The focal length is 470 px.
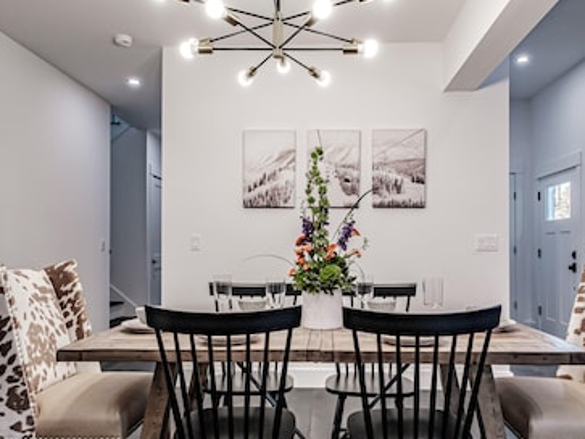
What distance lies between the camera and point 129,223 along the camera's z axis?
262 inches

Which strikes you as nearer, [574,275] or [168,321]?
[168,321]

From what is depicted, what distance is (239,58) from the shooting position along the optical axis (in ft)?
12.4

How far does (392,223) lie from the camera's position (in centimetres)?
363

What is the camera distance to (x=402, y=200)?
3.62m

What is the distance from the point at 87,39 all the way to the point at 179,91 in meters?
0.74

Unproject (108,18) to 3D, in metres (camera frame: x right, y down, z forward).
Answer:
(-1.23, -1.35, 3.37)

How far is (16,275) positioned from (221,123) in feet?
7.07

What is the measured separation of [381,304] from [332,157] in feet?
5.94

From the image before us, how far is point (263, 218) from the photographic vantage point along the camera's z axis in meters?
3.73

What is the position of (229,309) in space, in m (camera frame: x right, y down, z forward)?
(-0.28, 0.41, 2.15)

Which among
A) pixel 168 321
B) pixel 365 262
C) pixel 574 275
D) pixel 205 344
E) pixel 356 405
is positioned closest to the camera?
pixel 168 321

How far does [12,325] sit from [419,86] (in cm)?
312

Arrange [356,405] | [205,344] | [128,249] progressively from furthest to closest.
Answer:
1. [128,249]
2. [356,405]
3. [205,344]

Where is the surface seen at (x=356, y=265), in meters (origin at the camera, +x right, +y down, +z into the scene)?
(0.51, 0.36, 3.66)

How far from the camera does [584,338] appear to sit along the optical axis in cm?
198

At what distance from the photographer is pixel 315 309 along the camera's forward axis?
1.89m

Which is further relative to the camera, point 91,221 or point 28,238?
point 91,221

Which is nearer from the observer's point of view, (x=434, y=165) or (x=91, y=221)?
(x=434, y=165)

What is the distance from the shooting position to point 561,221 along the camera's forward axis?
4833 mm

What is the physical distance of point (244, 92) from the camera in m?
3.78

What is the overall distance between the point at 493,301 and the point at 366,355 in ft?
7.81

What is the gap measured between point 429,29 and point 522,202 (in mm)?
3087
